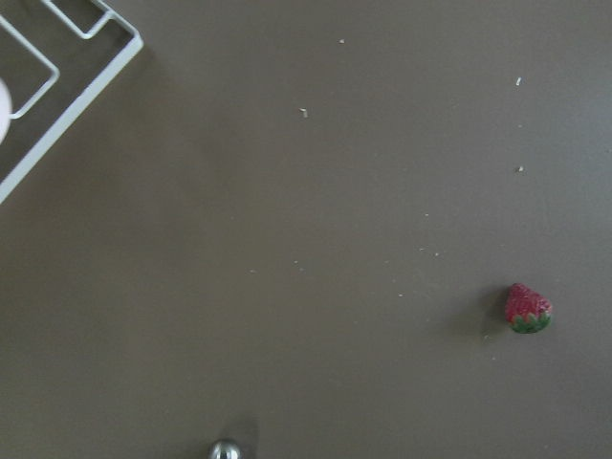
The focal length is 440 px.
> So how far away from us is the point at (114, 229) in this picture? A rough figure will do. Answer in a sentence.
Measured from the camera, the point at (114, 229) is 31 centimeters away.
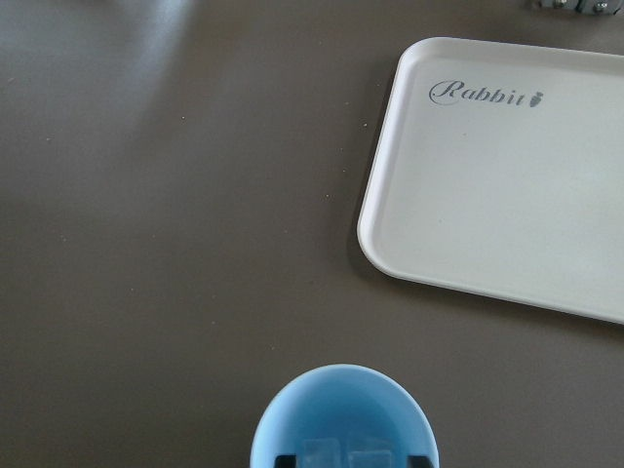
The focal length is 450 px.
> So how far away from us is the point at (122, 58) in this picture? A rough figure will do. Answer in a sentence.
Measured from the camera, the point at (122, 58) is 43 centimeters away.
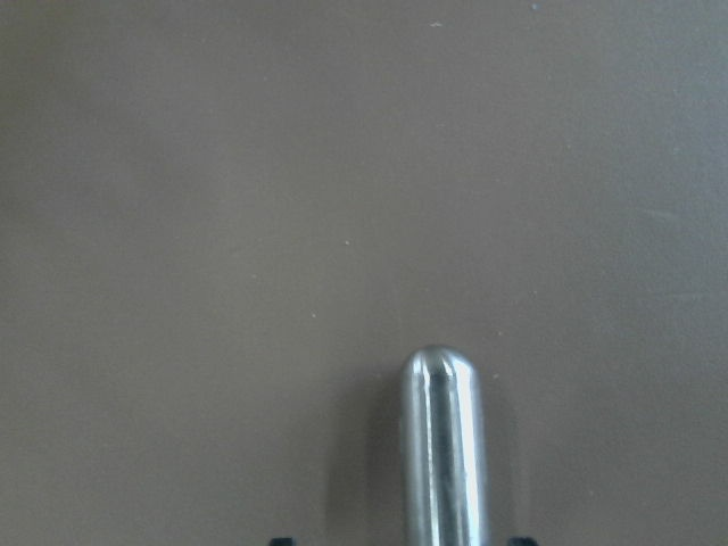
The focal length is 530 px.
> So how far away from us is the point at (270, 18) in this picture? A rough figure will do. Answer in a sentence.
Measured from the camera, the point at (270, 18) is 19 centimeters away.
